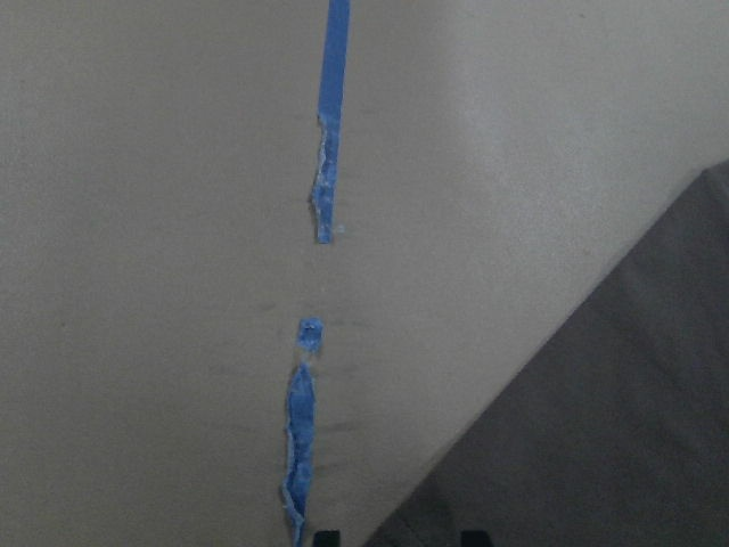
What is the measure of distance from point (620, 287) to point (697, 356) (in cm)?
3.7

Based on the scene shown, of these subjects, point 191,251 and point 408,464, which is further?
point 191,251

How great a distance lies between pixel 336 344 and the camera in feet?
0.607

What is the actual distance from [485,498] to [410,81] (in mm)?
173

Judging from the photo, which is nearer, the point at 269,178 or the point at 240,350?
the point at 240,350

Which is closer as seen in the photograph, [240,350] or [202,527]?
[202,527]

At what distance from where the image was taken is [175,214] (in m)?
0.198

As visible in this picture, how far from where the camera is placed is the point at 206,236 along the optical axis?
0.196 meters

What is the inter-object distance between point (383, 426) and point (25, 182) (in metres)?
0.158

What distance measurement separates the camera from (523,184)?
0.221 meters

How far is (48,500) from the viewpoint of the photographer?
0.156 meters

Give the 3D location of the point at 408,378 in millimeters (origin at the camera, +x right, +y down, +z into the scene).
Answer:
(15, 35, 183)

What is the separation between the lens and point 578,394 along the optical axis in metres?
0.187

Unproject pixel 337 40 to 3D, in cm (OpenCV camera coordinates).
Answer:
(-1.2, -10.8, 24.1)

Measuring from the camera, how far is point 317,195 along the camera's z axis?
0.208 meters

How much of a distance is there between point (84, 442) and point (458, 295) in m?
0.134

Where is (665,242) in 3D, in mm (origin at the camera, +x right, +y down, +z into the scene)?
(124, -14, 217)

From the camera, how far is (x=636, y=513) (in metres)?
0.173

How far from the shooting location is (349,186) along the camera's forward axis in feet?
0.693

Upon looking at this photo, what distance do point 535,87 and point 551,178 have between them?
0.163ft

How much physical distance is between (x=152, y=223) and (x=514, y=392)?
0.144m
